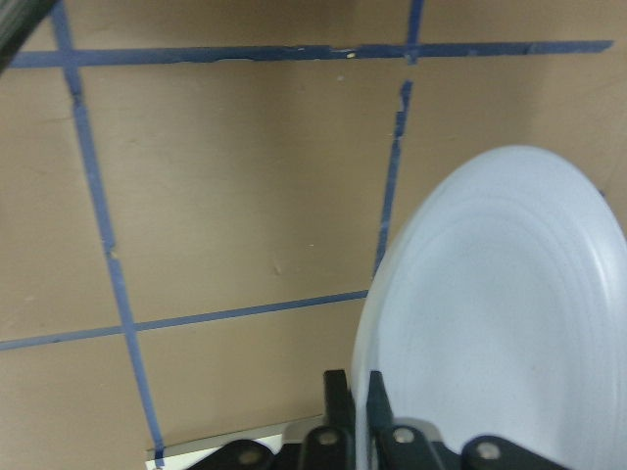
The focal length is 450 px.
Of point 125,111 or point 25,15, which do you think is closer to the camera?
point 25,15

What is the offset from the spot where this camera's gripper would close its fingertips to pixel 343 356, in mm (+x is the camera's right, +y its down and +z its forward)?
(19, 80, 359)

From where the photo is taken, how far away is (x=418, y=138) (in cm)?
39.0

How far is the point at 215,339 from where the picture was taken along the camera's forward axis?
0.457 metres

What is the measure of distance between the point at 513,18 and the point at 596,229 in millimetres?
229

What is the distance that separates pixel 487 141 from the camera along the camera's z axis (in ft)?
1.334

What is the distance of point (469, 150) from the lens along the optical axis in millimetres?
408

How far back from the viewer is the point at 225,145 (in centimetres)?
35.2

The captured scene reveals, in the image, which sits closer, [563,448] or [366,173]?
[563,448]

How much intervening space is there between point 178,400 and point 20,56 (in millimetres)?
359

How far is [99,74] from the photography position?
0.304 meters

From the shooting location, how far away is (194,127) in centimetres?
33.8

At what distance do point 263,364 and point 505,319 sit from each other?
0.340 metres

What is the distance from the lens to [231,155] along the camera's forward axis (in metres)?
0.357

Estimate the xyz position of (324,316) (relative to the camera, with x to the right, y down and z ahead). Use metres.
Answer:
(0.009, 0.084, 0.477)

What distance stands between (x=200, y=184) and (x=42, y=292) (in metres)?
0.164

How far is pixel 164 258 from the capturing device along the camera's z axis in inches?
15.46

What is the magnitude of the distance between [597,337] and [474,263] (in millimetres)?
79

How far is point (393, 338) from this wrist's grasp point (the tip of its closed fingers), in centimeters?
3.0

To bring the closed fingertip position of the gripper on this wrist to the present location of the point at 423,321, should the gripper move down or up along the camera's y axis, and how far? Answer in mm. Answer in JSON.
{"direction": "up", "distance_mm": 23}

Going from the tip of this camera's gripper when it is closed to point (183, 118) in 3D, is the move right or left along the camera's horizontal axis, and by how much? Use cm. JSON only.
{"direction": "left", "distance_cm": 10.9}

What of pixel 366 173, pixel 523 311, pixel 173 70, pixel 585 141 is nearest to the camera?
pixel 523 311

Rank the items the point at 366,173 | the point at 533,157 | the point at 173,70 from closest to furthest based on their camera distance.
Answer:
1. the point at 533,157
2. the point at 173,70
3. the point at 366,173

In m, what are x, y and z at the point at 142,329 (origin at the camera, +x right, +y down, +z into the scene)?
(-0.163, 0.087, 0.428)

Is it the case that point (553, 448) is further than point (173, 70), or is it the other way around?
point (173, 70)

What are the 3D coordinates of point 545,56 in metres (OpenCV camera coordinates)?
(0.189, -0.149, 0.374)

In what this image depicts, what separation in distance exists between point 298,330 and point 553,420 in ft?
0.961
